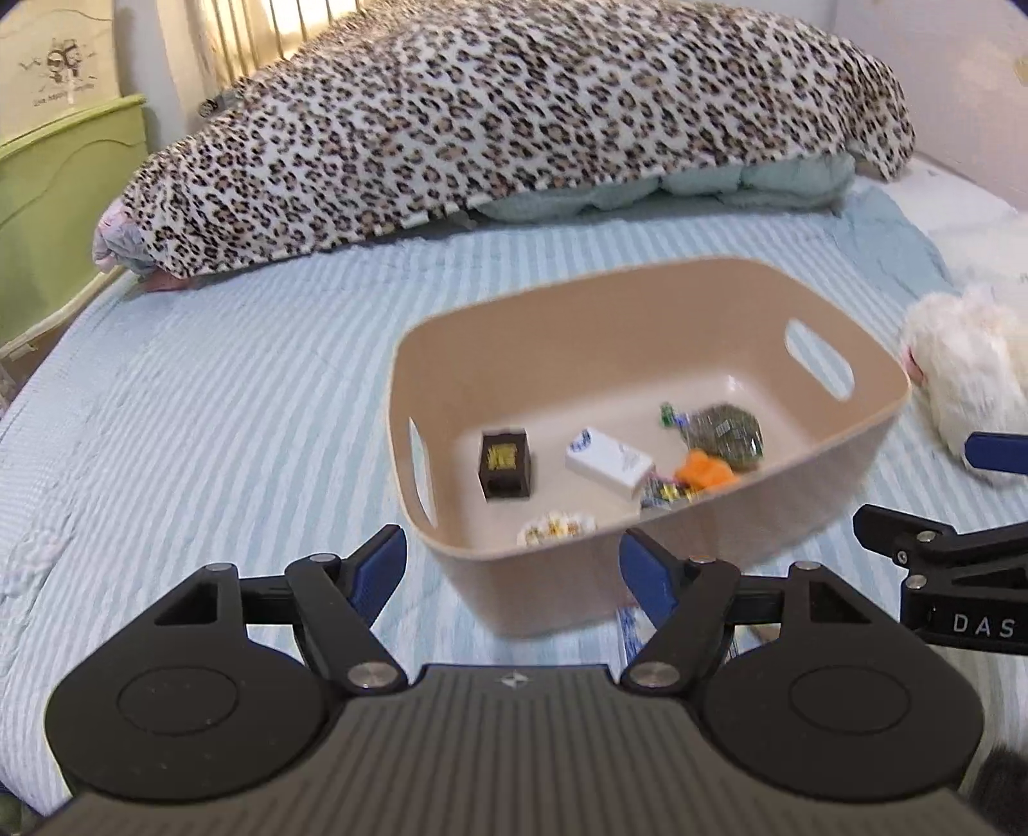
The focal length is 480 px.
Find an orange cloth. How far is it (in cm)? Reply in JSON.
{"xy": [704, 471], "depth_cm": 29.8}
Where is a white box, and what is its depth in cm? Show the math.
Pixel: (608, 462)
Edges: (570, 442), (645, 480)
Size in pixels = sqrt((645 - 570)^2 + (480 - 442)^2) = 84 px
Physical size: about 6.1 cm
Distance from the camera = focal length * physical size / size in pixels = 480 * 6.1 / 84 = 34.9 cm
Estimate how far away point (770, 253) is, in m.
0.551
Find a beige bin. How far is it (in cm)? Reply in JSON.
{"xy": [739, 283], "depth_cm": 34.1}
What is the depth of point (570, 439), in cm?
36.8
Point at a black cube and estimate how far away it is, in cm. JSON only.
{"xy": [506, 465], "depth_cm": 32.2}
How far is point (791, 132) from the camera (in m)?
0.537
